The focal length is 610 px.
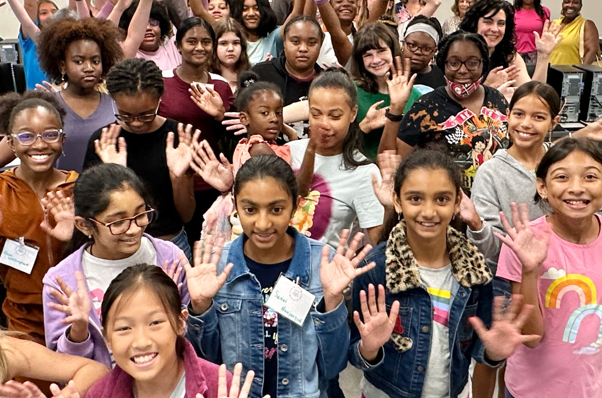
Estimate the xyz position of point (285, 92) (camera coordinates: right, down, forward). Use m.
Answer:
(-0.07, -0.52, 3.07)

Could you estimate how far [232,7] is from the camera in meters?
4.25

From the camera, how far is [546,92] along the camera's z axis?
200cm

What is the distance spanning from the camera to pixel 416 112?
94.3 inches

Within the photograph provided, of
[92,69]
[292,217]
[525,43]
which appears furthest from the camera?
[525,43]

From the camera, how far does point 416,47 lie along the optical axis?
3098 millimetres

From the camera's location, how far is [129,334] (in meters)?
1.35

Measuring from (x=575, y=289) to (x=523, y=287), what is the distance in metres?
0.17

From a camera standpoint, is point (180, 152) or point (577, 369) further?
point (180, 152)

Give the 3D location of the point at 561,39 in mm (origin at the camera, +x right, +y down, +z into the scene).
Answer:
(2751, -1683, 6259)

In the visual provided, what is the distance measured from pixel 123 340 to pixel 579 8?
631 cm

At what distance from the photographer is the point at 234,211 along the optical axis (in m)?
2.09

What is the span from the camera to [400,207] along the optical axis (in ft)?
5.36

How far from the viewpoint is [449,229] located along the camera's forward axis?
1.63 meters

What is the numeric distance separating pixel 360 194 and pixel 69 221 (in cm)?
96

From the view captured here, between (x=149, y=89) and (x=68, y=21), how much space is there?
835 mm

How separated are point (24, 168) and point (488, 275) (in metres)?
1.58

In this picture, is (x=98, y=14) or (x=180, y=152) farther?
(x=98, y=14)

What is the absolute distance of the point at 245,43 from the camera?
11.3ft

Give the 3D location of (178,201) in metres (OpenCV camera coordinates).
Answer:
(-0.45, 0.01, 2.35)

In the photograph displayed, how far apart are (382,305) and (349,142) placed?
860mm

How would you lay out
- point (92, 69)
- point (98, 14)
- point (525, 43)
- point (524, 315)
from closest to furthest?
1. point (524, 315)
2. point (92, 69)
3. point (98, 14)
4. point (525, 43)
